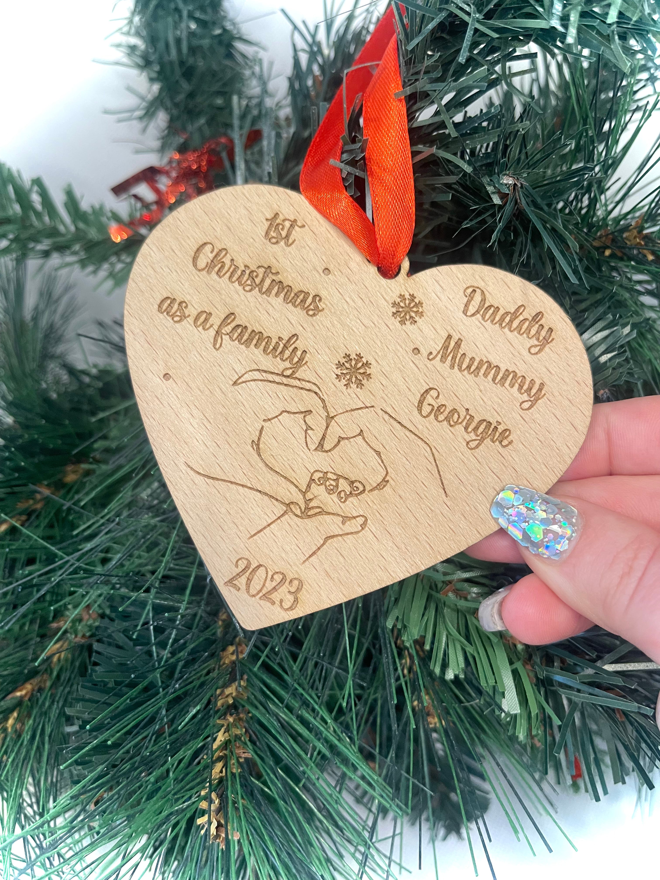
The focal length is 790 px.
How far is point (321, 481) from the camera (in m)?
0.15
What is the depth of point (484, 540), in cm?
16.0
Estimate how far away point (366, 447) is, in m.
0.15
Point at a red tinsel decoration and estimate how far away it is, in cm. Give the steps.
Position in the image: (176, 181)
Edge pixels: (107, 229), (259, 128)
Size in the image = √((259 - 107)² + (229 - 128)²) = 182 px
True size ≈ 4.0 cm
Depth = focal length · true size / size in the image = 790 · 4.0 / 182 = 17.4 cm
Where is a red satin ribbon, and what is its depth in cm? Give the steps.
Position in the image: (379, 157)
Edge pixels: (382, 274), (390, 7)
Size in the image = √((390 - 382)² + (274 - 7)²) = 267 px
True size ≈ 4.9 cm
Depth = focal length · true size / size in the image = 790 · 4.9 / 267 = 14.5 cm
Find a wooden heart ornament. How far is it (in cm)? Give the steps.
Position in the image: (336, 399)
Edge pixels: (128, 336), (565, 466)
Size in the image = √((565 - 128)² + (466 - 336)²) = 456 px
True size ≈ 8.9 cm
Depth = focal length · true size / size in the image = 790 · 8.9 / 456 = 15.4 cm
